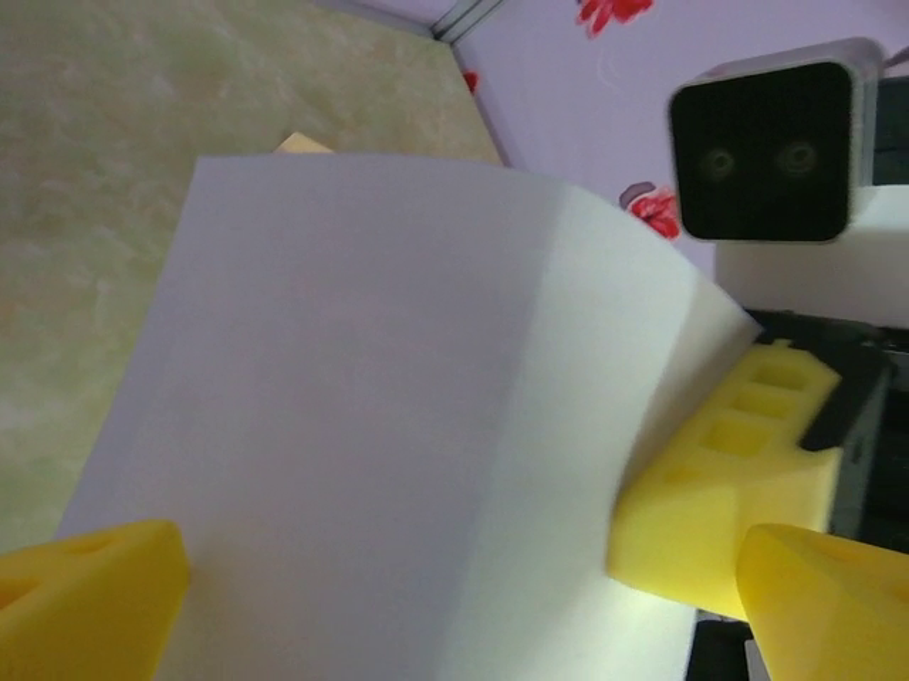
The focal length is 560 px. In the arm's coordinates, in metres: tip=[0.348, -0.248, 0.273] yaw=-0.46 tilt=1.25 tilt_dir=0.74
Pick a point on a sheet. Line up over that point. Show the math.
Sheet: pixel (371, 427)
Going straight down, the gripper lands at: (460, 514)
Error right in the picture ≈ -0.022 m
Error up in the picture ≈ 0.008 m
Picture right, in the arm's axes = (cos(yaw), sin(yaw)) = (cos(-0.46), sin(-0.46)) = (0.896, -0.444)
Picture up, in the arm's axes = (-sin(yaw), cos(yaw)) = (0.444, 0.896)
Move = error right × picture right + error up × picture up = -0.022 × (0.896, -0.444) + 0.008 × (0.444, 0.896) = (-0.016, 0.017) m
Target = tip + move = (0.348, -0.248) + (-0.016, 0.017) = (0.332, -0.231) m
Length of the move = √((-0.016)² + 0.017²) = 0.023 m
Lined up already (within 0.02 m)? 0.023 ≥ 0.02, so no
